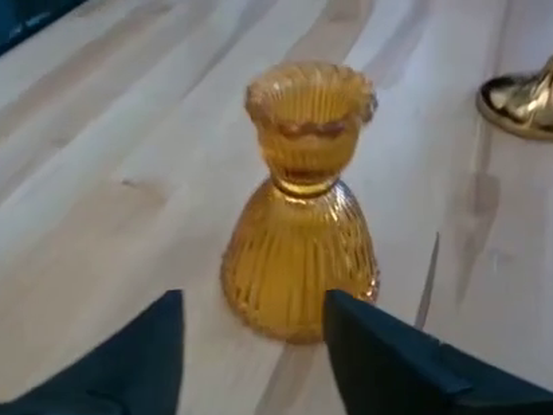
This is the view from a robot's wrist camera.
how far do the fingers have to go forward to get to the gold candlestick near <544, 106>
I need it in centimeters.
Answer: about 15.7 centimeters
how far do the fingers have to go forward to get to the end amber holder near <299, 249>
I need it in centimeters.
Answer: about 4.9 centimeters
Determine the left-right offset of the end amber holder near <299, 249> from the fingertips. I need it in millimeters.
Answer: 17 millimeters right
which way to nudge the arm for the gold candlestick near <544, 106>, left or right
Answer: right
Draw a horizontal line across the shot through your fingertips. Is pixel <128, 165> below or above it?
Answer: above
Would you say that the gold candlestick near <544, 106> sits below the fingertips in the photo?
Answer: no
